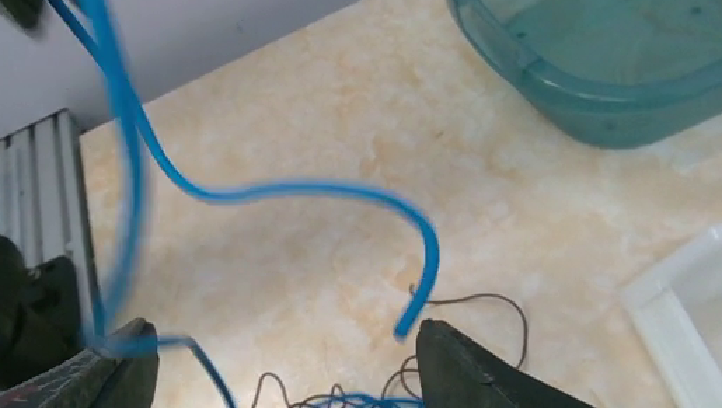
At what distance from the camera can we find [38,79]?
0.618 m

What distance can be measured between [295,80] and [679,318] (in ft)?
1.288

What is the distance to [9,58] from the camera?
591 mm

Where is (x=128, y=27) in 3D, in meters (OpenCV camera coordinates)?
(-0.240, -0.181, 0.617)

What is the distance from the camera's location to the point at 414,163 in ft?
1.649

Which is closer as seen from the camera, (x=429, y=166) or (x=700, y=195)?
(x=700, y=195)

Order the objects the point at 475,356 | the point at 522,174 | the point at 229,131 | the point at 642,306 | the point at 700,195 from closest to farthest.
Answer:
the point at 475,356
the point at 642,306
the point at 700,195
the point at 522,174
the point at 229,131

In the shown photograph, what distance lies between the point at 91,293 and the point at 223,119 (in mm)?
206

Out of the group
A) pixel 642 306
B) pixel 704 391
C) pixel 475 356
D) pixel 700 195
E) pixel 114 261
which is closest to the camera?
pixel 475 356

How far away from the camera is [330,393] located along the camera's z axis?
1.317 ft

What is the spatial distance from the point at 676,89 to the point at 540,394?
1.111 ft

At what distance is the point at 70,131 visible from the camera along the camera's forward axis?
631 millimetres

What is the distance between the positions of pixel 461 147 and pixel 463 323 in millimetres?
154

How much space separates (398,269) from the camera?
1.465ft

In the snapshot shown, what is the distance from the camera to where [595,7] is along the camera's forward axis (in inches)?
21.97

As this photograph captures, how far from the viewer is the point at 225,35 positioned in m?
0.665

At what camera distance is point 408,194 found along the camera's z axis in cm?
48.5

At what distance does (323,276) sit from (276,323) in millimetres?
49

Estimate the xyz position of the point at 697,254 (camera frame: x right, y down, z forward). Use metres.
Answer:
(0.178, 0.027, 0.336)

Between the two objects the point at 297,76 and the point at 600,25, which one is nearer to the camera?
the point at 600,25

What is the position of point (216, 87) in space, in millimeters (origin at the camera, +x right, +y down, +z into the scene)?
(-148, -118, 617)

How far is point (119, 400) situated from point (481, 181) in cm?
39.5

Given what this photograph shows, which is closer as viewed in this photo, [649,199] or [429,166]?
[649,199]
